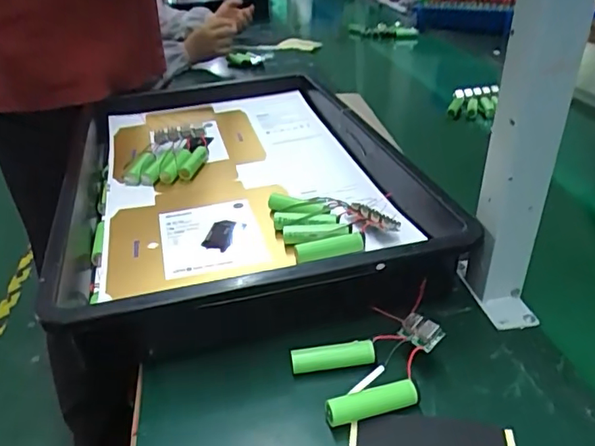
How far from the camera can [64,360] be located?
887mm

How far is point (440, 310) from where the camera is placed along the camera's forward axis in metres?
0.463

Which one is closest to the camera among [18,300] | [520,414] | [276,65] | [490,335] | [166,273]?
[520,414]

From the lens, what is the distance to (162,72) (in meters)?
1.039

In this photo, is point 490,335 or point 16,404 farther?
point 16,404

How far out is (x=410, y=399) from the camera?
378mm

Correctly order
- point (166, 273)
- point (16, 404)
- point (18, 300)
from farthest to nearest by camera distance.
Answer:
point (18, 300) > point (16, 404) > point (166, 273)

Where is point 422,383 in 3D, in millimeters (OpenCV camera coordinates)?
(93, 120, 391)

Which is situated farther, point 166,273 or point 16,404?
point 16,404

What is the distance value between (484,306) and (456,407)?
0.116 meters

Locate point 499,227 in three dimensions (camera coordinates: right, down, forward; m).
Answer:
(0.163, 0.004, 0.424)

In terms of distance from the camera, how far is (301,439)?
0.365 m

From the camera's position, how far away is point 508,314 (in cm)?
45.4

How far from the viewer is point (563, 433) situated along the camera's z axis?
0.356 meters

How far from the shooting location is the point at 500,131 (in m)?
0.390

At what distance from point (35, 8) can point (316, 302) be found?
43.3cm

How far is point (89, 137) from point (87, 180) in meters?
0.138

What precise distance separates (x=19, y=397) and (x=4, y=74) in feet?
3.424

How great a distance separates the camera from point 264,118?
0.787m

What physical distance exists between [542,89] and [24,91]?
0.651 metres

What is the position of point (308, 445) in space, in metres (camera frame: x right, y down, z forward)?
(0.007, 0.152, 0.361)

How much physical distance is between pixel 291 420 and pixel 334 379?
0.151 feet

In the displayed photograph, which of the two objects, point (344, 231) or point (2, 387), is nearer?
point (344, 231)
